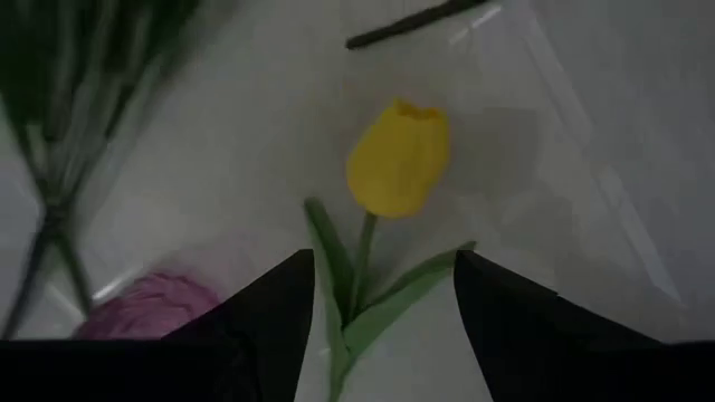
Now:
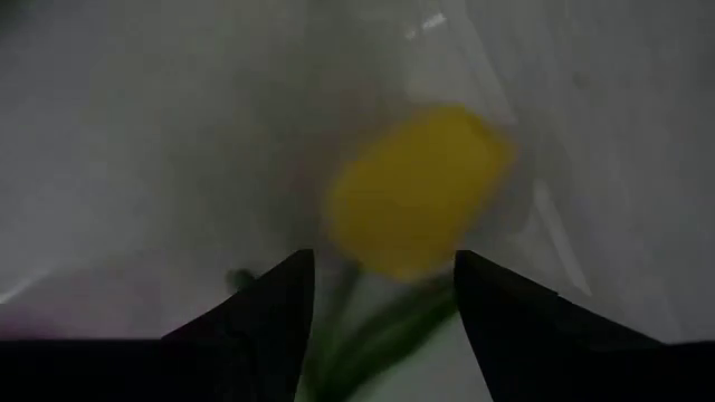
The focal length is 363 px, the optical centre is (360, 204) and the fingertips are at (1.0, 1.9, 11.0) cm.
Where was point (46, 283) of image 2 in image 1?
[183, 247]
